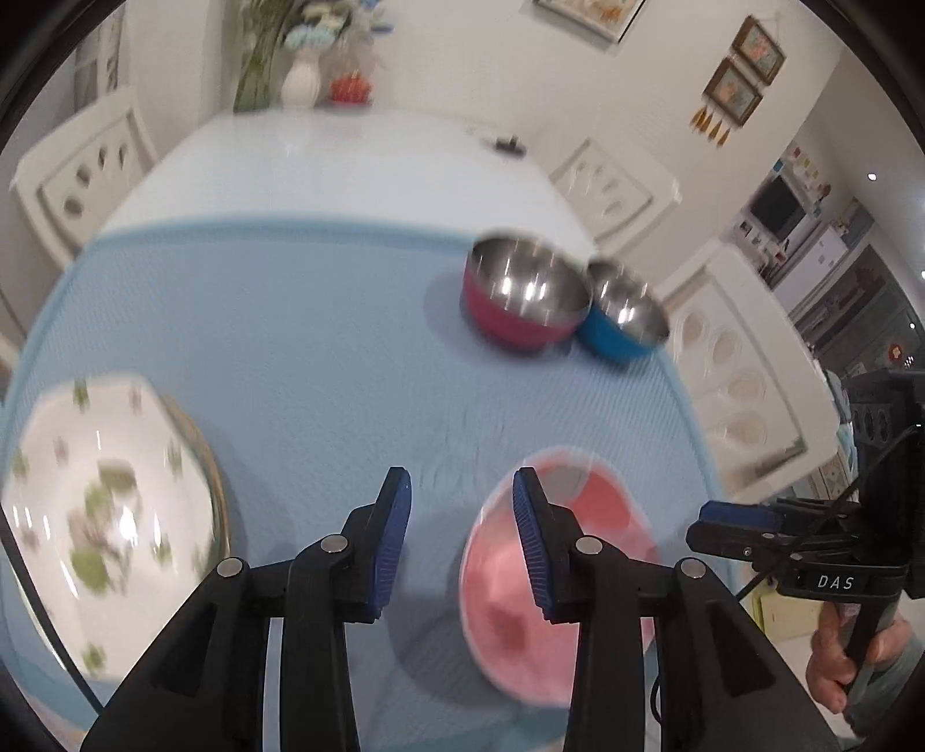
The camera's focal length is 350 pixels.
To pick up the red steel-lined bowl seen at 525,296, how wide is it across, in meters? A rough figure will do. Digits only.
0.11

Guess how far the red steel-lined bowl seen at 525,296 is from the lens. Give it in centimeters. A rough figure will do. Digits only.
32

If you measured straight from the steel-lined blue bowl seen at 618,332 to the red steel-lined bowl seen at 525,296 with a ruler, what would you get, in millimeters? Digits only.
95

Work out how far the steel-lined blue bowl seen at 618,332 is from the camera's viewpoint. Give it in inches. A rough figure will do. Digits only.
12

